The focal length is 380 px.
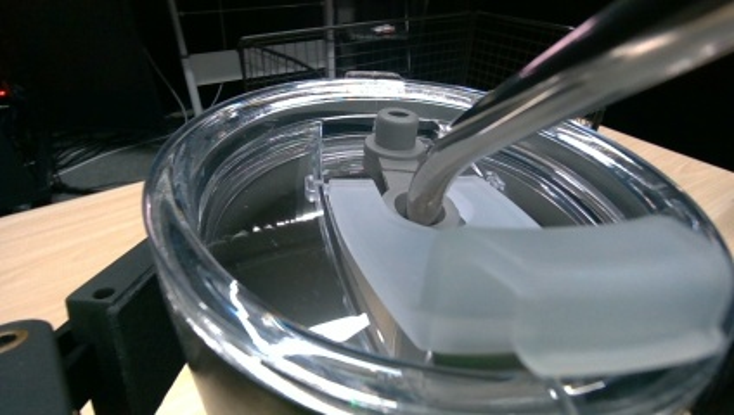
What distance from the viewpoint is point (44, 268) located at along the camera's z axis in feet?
1.09

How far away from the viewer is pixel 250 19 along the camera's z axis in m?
1.89

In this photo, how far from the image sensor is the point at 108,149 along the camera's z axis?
1.84 m

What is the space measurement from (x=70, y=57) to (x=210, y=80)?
57.1 centimetres

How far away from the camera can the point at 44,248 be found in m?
0.36

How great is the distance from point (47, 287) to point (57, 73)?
1.77m

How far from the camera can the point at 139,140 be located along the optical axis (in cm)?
187.2

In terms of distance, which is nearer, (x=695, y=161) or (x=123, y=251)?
(x=123, y=251)

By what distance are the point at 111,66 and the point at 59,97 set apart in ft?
1.00

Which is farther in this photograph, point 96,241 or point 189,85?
point 189,85

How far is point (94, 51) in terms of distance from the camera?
1.55m

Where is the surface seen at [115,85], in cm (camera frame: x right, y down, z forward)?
(-110.7, -53.8, 163.6)

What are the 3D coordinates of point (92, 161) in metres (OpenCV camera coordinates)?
(-1.290, -0.218, 1.750)

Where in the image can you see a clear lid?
(416, 260)

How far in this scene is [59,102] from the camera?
1667 mm

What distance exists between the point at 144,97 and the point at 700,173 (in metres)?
1.92

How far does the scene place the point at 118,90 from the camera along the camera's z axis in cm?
165.1

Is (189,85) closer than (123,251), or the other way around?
(123,251)
